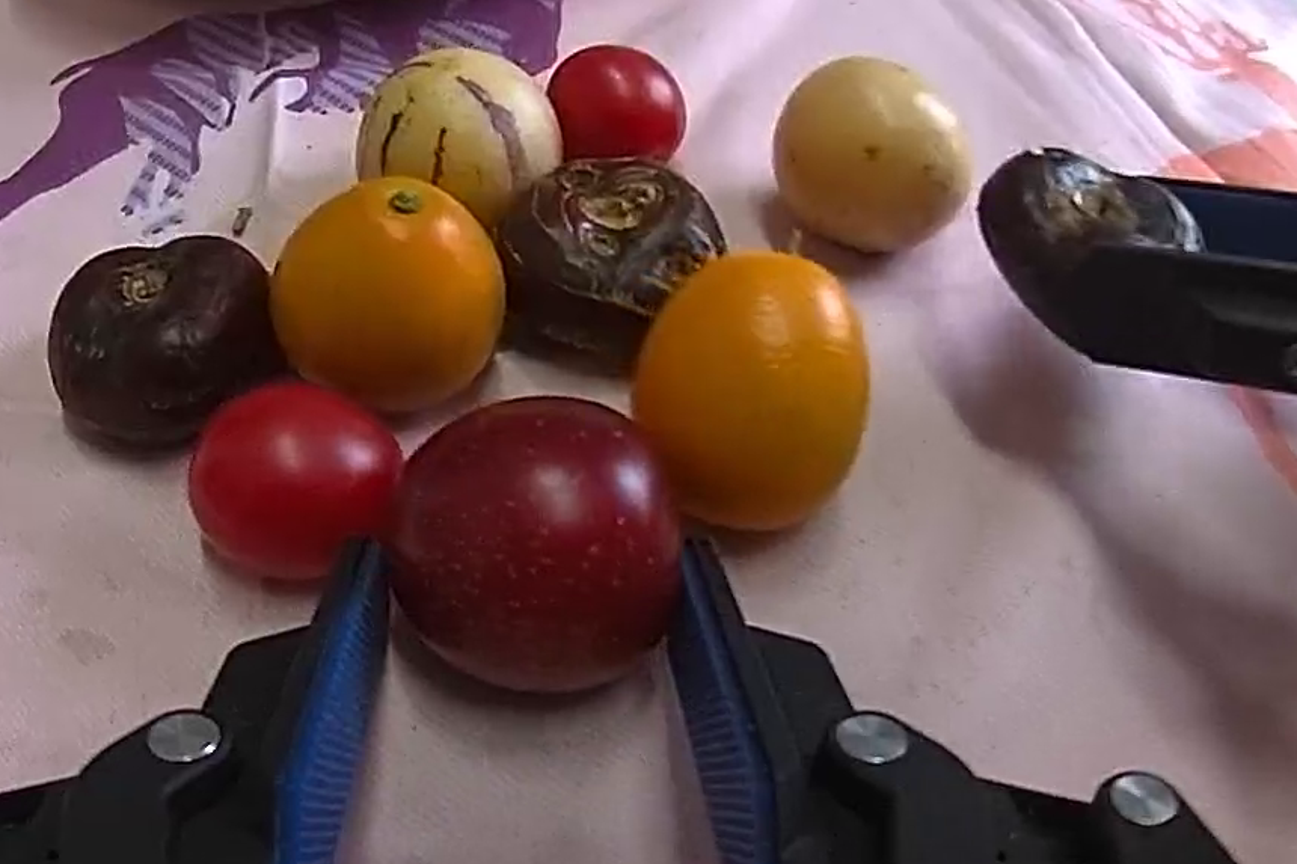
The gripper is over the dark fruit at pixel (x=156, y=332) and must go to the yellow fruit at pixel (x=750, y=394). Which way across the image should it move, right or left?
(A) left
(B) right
B

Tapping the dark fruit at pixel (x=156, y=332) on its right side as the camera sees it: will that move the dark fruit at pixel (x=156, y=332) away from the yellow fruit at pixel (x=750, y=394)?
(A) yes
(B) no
A

